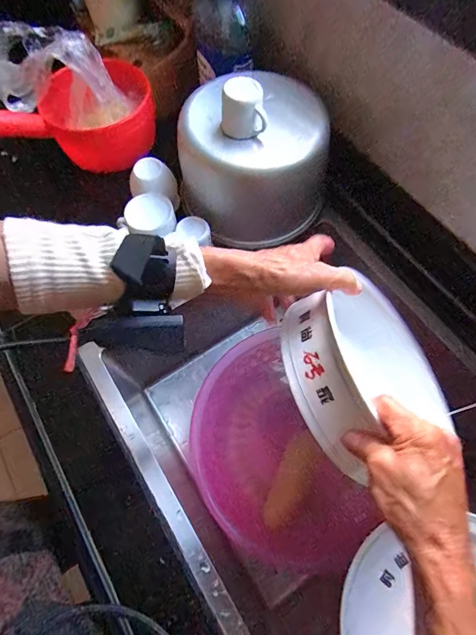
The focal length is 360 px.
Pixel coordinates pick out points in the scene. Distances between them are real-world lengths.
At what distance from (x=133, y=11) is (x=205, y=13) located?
0.191m

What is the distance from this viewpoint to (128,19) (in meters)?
0.661

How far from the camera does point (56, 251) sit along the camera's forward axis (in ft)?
0.803

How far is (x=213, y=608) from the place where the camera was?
0.381 metres

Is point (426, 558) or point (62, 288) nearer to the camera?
point (426, 558)

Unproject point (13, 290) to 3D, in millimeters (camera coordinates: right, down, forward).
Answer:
(-151, -18, 245)

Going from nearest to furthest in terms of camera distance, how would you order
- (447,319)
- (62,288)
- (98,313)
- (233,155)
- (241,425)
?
(62,288)
(98,313)
(233,155)
(447,319)
(241,425)

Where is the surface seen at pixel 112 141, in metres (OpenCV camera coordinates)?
(-0.211, -0.293, 0.608)

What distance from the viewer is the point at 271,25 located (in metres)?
0.557

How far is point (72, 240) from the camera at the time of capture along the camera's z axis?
0.820 ft

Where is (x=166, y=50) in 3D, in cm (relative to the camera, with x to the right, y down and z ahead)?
(-12.4, -46.6, 63.4)

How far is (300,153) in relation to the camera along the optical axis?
1.569 feet

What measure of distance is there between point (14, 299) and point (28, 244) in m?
0.044

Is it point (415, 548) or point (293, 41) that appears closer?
point (415, 548)

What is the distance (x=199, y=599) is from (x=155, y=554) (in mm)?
65

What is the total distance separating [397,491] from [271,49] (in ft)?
2.092

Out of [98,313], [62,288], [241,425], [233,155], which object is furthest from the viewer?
[241,425]

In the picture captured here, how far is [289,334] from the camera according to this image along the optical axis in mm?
342

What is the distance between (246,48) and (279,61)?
0.182 ft

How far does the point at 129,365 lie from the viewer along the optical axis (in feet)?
1.990

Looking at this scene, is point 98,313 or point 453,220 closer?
point 98,313

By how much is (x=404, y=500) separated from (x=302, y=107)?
49.1 cm

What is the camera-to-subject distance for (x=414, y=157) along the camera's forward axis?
19.52 inches
